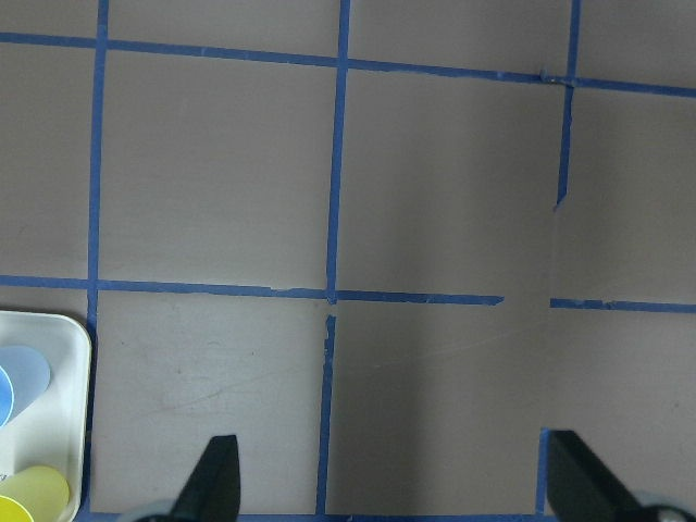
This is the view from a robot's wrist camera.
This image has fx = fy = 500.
Depth estimate for the cup near (25, 370), please. Tell me briefly. It's roughly 46 cm from the lens.
Operator check: the cup near (25, 370) left or right of TCP? Tell me briefly. The cup near (25, 370)? left.
